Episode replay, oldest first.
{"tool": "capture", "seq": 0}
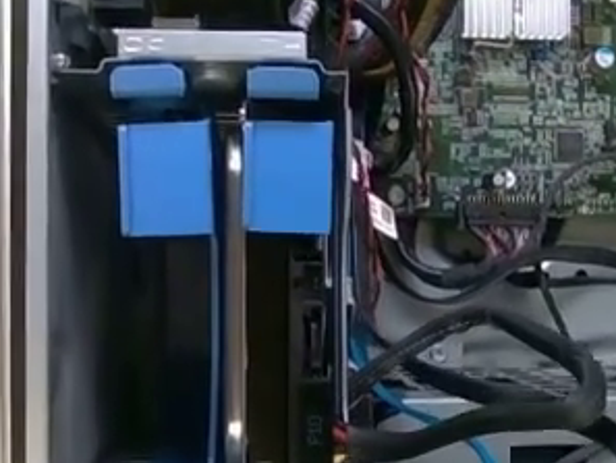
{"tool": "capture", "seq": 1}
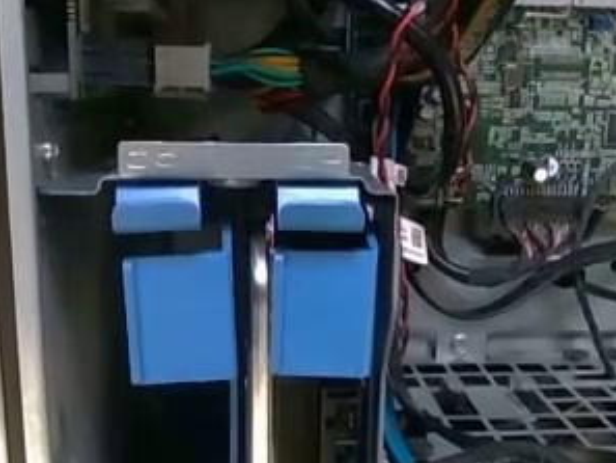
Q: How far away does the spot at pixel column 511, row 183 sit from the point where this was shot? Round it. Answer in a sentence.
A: The depth of the spot at pixel column 511, row 183 is 30 cm.
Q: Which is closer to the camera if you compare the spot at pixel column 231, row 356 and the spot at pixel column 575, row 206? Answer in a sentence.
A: Looking at the spot at pixel column 231, row 356 and the spot at pixel column 575, row 206, the camera sits closer to the spot at pixel column 231, row 356.
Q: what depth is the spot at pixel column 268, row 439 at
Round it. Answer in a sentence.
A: Relative to the camera, the spot at pixel column 268, row 439 sits at a depth of 17 cm.
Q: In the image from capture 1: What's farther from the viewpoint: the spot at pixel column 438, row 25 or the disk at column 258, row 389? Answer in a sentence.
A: Of the spot at pixel column 438, row 25 and the disk at column 258, row 389, the one farther from the camera is the spot at pixel column 438, row 25.
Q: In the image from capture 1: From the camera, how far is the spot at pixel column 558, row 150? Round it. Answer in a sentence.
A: The camera is separated from the spot at pixel column 558, row 150 by 30 cm.
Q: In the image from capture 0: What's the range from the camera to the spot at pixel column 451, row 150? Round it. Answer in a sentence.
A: The spot at pixel column 451, row 150 sits 34 cm from the camera.
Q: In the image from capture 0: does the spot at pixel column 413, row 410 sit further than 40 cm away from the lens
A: no
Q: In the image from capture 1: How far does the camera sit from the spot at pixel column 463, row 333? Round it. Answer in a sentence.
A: The range from the camera to the spot at pixel column 463, row 333 is 32 cm.
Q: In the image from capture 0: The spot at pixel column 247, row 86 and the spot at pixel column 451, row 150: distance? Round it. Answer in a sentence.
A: The segment joining the spot at pixel column 247, row 86 and the spot at pixel column 451, row 150 has a length of 16 cm.
